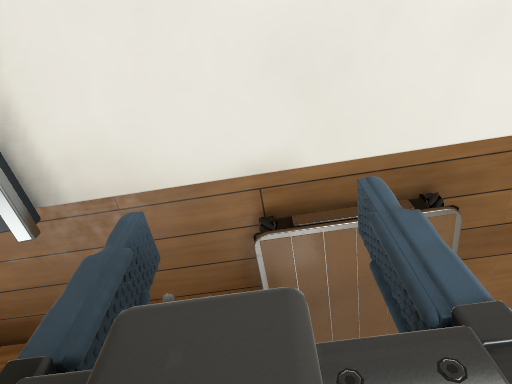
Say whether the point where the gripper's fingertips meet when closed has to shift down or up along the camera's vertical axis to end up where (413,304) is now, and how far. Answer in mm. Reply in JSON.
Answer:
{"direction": "down", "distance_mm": 19}

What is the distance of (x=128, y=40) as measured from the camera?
185 mm

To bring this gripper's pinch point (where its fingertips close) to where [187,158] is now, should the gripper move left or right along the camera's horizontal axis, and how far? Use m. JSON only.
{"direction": "left", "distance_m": 0.042}

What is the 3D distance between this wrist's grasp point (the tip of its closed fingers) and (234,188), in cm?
88.8

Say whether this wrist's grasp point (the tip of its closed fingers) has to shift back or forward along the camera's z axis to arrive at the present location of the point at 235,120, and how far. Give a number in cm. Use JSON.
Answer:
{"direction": "forward", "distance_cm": 4.9}

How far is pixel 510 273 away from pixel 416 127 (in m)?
1.325

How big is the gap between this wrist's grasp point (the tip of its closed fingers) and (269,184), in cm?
88.1

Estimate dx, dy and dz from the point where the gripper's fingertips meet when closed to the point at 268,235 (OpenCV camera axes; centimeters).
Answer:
(3.6, 10.8, 80.0)

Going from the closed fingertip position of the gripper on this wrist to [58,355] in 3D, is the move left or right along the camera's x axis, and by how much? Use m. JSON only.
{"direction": "left", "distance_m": 0.050}

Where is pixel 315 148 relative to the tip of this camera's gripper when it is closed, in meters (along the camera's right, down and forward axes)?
(0.039, -0.040, 0.058)

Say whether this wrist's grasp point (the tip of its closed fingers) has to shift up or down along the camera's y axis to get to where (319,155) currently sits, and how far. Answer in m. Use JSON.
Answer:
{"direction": "up", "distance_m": 0.036}

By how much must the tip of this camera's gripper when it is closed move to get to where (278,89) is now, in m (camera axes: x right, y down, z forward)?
(0.014, -0.072, 0.040)

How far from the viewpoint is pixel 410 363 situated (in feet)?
0.206

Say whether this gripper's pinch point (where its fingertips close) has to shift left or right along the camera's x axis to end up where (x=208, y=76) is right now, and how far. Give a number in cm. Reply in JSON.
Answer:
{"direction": "left", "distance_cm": 2.5}

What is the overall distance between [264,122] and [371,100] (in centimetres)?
6.4

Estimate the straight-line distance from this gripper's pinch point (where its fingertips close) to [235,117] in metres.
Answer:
0.075

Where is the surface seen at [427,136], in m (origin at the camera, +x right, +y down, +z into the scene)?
(0.106, -0.034, 0.212)

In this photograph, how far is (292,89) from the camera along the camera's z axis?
19.8cm

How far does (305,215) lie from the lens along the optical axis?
100.5cm

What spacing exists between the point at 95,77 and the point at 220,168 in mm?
88
